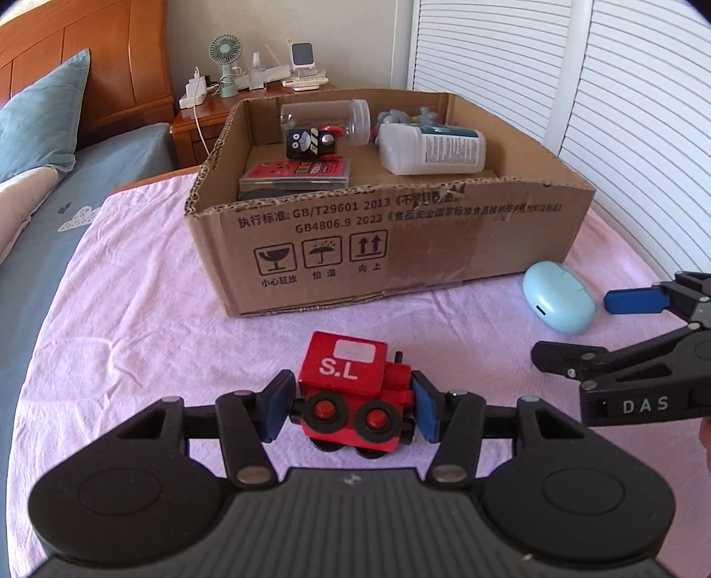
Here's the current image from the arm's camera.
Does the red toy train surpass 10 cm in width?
No.
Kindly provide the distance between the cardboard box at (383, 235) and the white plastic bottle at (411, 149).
approx 12.2 cm
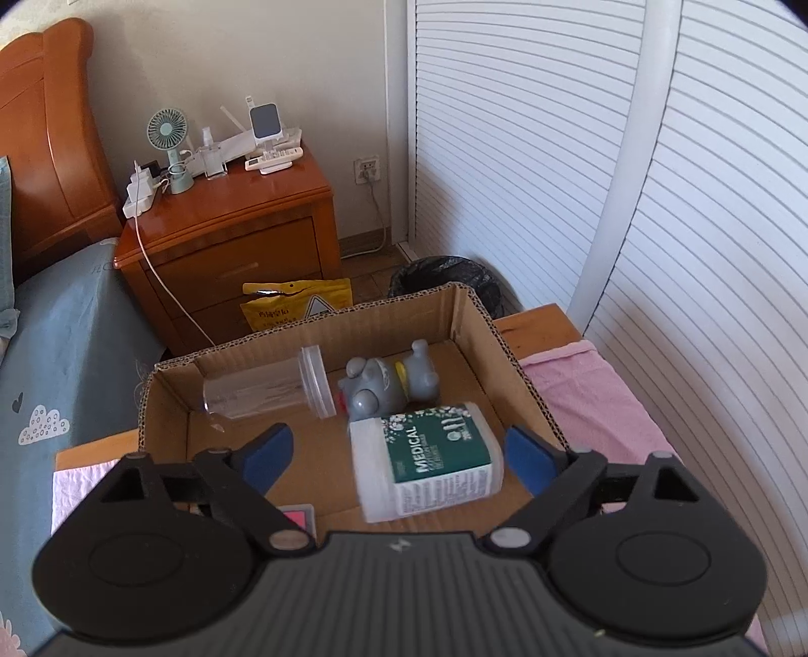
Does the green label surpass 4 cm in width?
Yes.
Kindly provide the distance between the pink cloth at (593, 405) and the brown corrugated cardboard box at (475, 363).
approx 11.2 cm
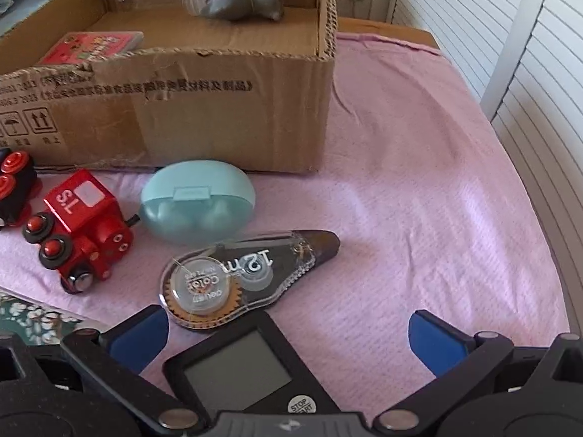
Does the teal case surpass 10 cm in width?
No.
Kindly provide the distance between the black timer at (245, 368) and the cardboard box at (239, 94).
approx 12.0 cm
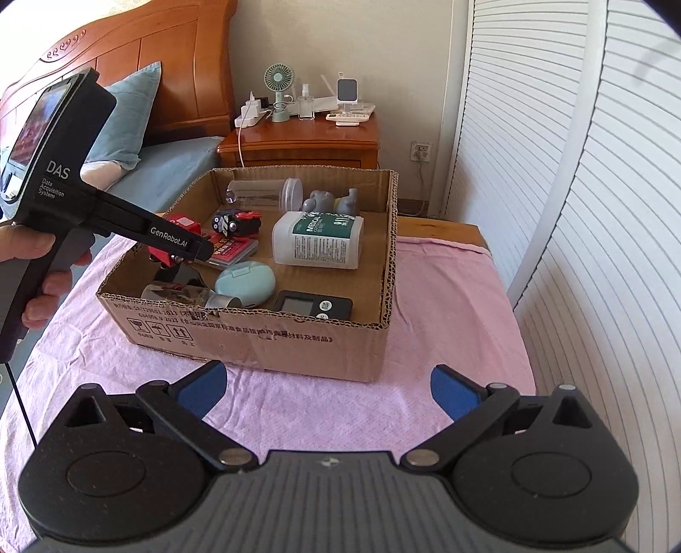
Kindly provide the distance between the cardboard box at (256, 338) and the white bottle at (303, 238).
approx 11.1 cm
